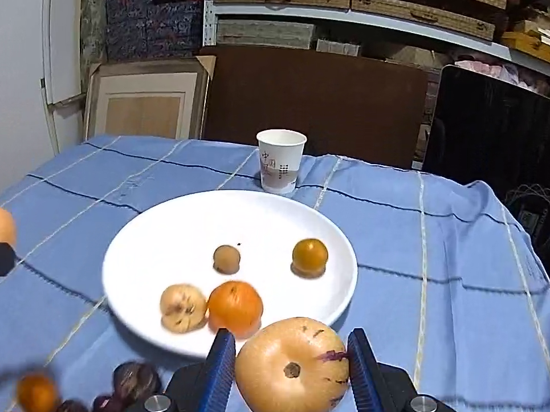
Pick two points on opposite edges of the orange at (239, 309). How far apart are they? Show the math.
Real span ≈ 4.5 cm
Opposite edges: (208, 303), (261, 314)
Span in pixels = √((261 - 208)² + (314 - 303)²) = 54 px
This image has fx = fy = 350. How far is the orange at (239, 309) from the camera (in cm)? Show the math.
Distance = focal length · real span / span in pixels = 350 · 4.5 / 54 = 29.2 cm
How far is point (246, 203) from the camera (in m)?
0.439
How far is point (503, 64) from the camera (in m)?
1.013
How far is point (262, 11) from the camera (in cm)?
110.5
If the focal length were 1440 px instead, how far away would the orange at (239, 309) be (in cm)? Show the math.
Distance = focal length · real span / span in pixels = 1440 · 4.5 / 54 = 120.0 cm
